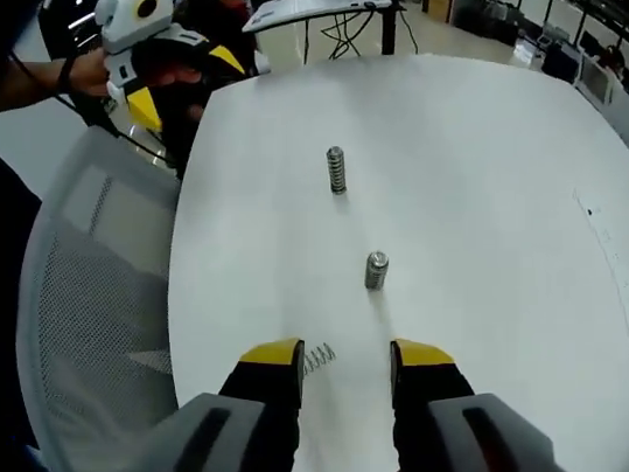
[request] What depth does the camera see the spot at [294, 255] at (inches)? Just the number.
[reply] 9.4
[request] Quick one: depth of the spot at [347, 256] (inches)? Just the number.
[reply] 9.0
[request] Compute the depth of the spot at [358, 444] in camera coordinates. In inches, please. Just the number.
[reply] 5.8
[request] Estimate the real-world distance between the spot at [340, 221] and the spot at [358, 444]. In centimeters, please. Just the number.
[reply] 21.2
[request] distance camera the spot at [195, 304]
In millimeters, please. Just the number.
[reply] 229
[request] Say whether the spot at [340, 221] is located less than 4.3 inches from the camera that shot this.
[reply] no
